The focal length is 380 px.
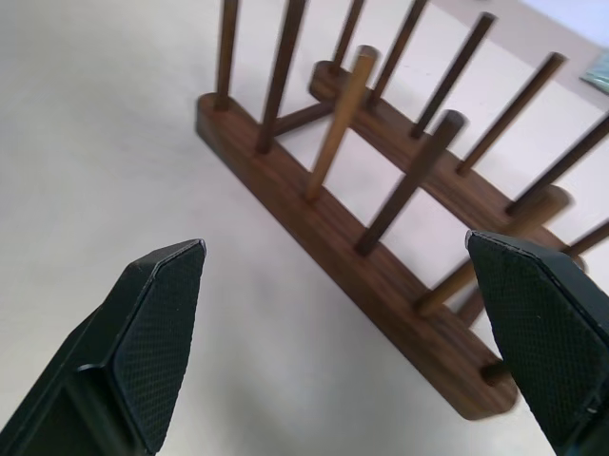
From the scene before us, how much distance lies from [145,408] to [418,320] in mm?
133

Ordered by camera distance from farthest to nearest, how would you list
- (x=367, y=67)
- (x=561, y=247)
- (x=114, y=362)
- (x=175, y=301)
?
(x=561, y=247)
(x=367, y=67)
(x=175, y=301)
(x=114, y=362)

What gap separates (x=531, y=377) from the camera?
76mm

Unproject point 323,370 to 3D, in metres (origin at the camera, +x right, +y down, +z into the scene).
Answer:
(0.011, 0.065, 0.169)

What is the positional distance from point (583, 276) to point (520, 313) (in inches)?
0.60

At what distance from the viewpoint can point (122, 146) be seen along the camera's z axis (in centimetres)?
21.6

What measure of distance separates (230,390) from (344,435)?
5.0 cm

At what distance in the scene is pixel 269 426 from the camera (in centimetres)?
14.9

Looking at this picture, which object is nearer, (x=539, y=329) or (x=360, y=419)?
(x=539, y=329)

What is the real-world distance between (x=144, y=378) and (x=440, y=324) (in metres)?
0.141

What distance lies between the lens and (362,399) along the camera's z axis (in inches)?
6.51

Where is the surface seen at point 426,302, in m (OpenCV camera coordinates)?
(0.055, 0.033, 0.163)

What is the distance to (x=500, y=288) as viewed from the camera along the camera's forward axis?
88 mm

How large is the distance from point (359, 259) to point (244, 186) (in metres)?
0.085

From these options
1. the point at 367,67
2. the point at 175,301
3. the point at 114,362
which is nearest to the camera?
the point at 114,362

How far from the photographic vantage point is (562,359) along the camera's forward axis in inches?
2.64

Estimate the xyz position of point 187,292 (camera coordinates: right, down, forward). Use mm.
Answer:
(-27, 16, 91)

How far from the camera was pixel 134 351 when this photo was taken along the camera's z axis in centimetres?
6.4

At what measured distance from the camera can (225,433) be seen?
0.469 feet

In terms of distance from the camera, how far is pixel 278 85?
177 millimetres

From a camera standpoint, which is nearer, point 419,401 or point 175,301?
point 175,301

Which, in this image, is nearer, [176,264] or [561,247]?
[176,264]
